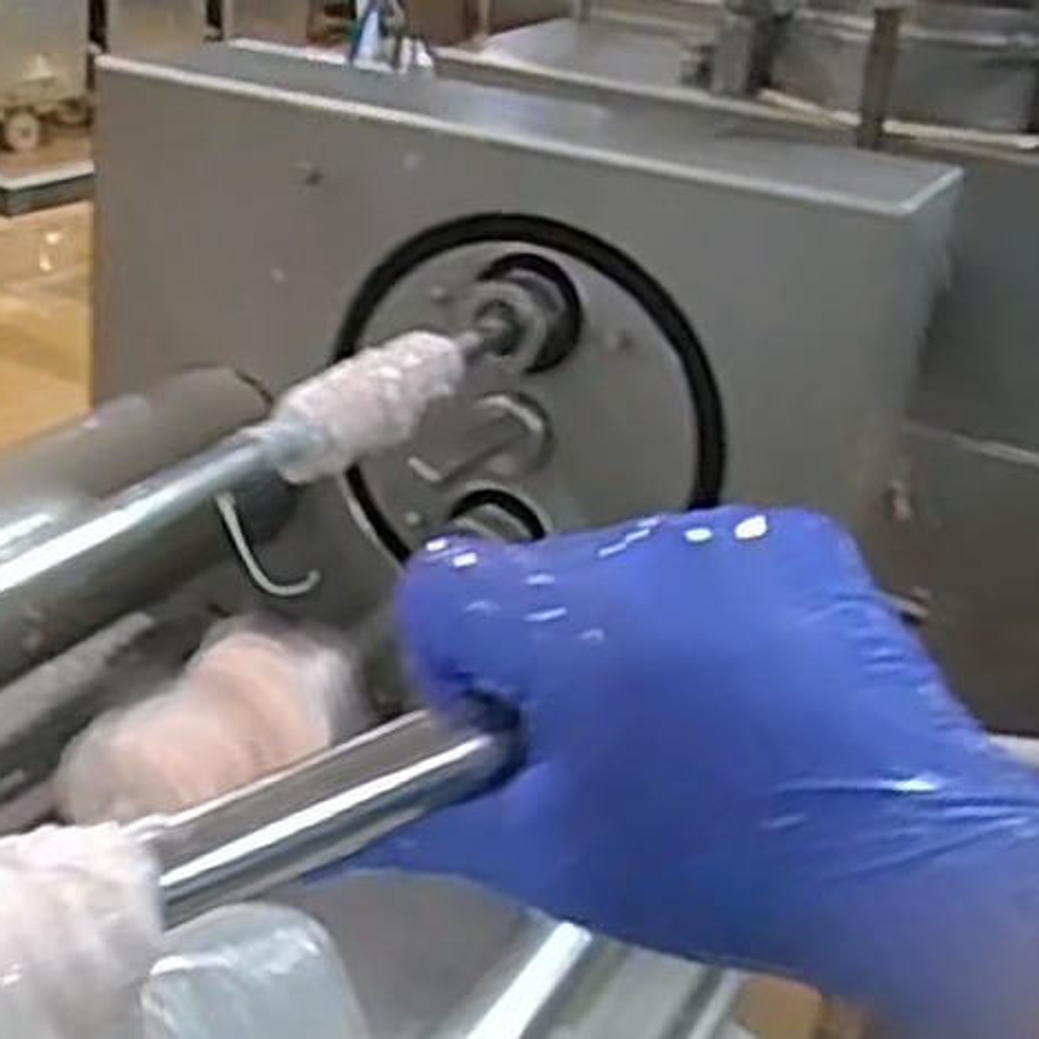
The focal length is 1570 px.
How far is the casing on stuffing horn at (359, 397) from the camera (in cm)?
76.4
